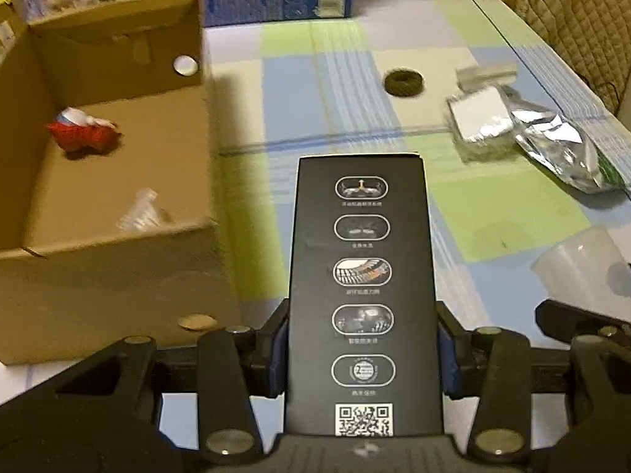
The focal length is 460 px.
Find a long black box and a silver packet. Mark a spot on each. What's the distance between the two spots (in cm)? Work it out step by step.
Long black box: at (363, 277), depth ≈ 13.1 cm
Silver packet: at (480, 123), depth ≈ 46.5 cm
Difference in the image plane ≈ 15.7 cm
Depth difference = 46.5 - 13.1 = 33.4 cm
Total distance = sqrt(difference in the image plane^2 + depth difference^2) = sqrt(15.7^2 + 33.4^2) = 36.9 cm
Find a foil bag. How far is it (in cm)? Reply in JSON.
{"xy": [564, 153], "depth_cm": 45.1}
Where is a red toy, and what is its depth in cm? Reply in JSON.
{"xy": [82, 132], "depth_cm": 40.5}
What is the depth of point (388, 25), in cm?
66.1
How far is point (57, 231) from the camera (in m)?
0.359
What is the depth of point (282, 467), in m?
0.055
